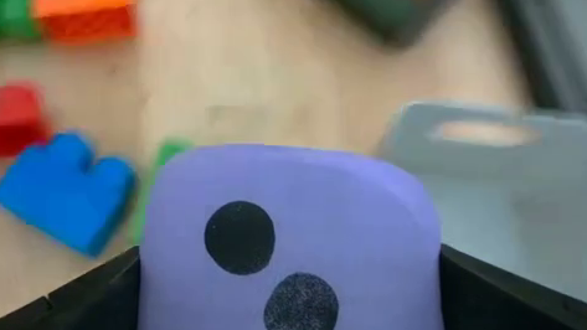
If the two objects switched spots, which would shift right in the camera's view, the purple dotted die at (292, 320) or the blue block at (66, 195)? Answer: The blue block.
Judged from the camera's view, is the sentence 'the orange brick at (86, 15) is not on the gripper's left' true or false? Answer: False.
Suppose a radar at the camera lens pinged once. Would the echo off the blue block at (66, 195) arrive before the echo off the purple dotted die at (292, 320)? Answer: No.
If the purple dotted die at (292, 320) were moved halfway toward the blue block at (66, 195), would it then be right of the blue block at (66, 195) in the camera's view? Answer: Yes.
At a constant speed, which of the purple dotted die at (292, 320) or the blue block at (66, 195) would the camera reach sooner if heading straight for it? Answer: The purple dotted die.
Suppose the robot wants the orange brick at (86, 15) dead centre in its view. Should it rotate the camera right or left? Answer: Left.
